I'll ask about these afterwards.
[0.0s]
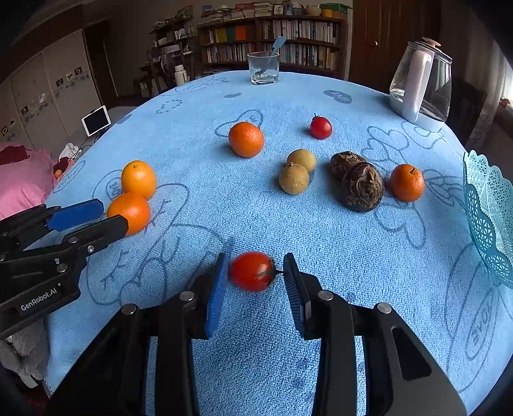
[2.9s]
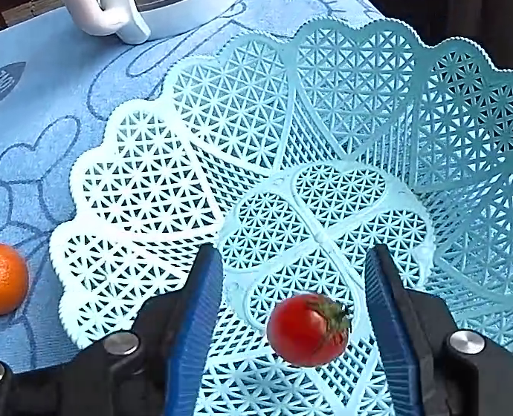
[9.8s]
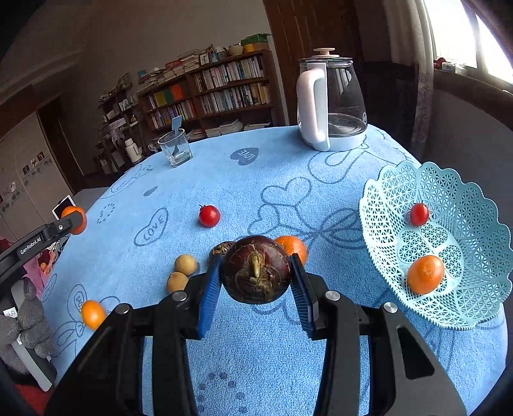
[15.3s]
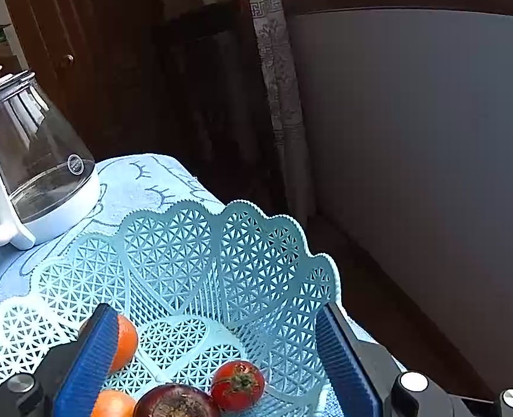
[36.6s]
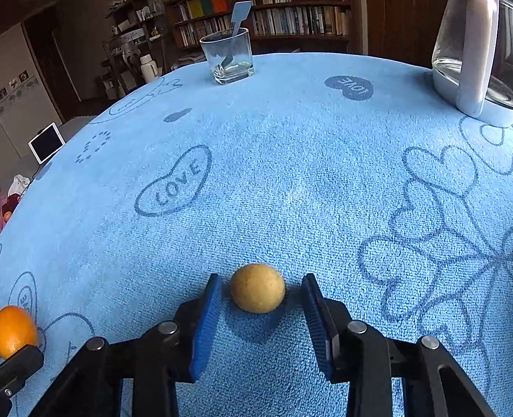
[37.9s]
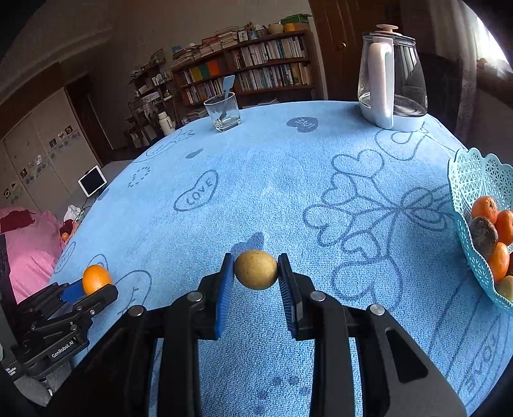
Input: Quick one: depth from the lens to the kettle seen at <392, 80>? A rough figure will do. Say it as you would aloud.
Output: twenty-one centimetres
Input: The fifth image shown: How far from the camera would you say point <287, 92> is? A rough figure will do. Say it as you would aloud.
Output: twenty-seven centimetres
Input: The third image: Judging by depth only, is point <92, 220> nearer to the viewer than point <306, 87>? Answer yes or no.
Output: no
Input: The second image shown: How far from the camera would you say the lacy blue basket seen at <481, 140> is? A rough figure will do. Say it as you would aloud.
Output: nineteen centimetres
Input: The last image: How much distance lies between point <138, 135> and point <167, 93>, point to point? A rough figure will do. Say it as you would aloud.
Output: one hundred three centimetres
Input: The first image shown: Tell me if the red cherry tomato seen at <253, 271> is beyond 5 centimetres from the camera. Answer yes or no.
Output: yes
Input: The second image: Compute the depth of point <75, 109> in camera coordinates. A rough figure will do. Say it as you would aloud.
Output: thirty-three centimetres
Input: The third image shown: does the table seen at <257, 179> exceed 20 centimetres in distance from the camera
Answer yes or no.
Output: yes
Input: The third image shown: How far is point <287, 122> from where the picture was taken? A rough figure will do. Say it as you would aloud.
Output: one hundred eighty-three centimetres
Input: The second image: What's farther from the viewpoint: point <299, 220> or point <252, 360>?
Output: point <299, 220>
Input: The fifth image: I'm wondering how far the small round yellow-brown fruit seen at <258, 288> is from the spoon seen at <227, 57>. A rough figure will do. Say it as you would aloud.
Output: thirty-three centimetres
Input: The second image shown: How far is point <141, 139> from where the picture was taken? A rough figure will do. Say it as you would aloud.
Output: twenty-three centimetres
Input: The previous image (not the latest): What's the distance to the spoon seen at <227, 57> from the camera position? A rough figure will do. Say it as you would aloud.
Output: thirty-one centimetres
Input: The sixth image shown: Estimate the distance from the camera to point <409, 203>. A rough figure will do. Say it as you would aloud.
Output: sixteen centimetres
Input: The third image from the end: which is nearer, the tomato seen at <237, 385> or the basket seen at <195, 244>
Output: the tomato
